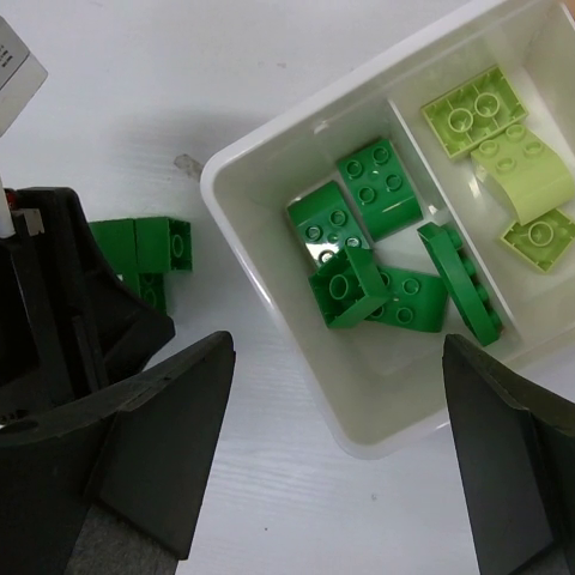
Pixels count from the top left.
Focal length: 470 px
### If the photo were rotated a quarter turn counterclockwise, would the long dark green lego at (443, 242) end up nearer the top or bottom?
top

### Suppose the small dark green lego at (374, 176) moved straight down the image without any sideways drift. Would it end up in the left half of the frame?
no

